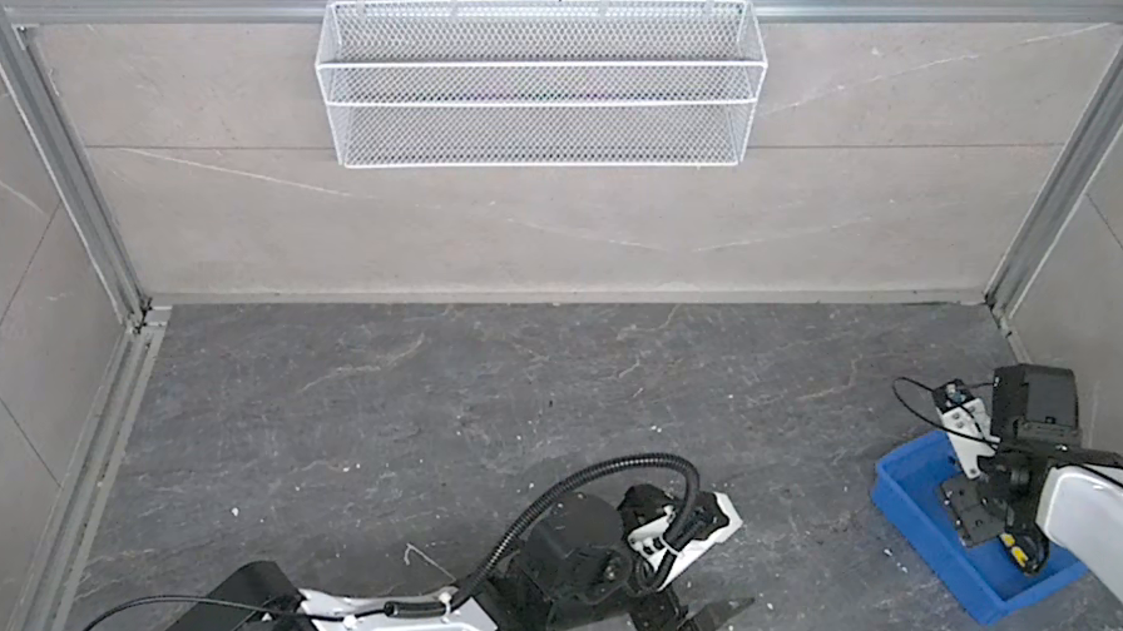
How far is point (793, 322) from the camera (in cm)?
121.8
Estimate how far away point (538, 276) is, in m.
1.244
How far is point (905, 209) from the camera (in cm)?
117.3
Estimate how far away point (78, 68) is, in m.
1.011
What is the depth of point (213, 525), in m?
1.014
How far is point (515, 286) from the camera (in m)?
1.263
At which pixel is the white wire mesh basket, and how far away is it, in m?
(392, 98), 0.959 m
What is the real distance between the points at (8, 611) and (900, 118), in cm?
115.0
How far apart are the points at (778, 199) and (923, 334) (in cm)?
27.1
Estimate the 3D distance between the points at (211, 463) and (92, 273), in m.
0.326
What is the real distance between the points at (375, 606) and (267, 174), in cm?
72.4
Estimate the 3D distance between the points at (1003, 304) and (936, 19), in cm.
46.5
